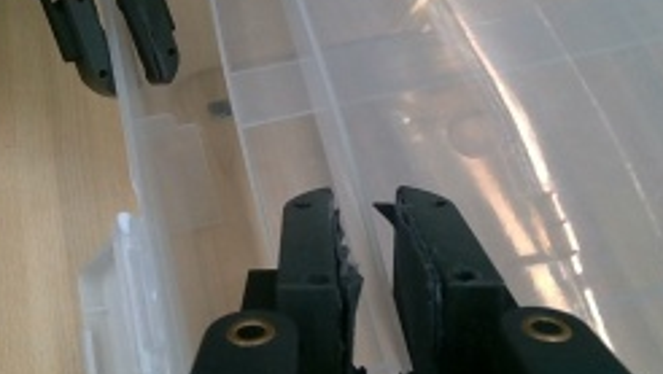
Could you estimate how far the spot at (57,176) is from the camera?
29.5cm
Relative to the camera, is the spot at (130,146) nearer than the spot at (594,361)? True or false?
false
From the viewpoint of this shot, is the spot at (432,324) under 10cm away? True or false?
true
How much distance separates the camera from the spot at (470,273)?
8.0cm
i need the depth for the spot at (206,60)
33.1cm
For this image, determine the depth of the spot at (206,44).
33.5cm
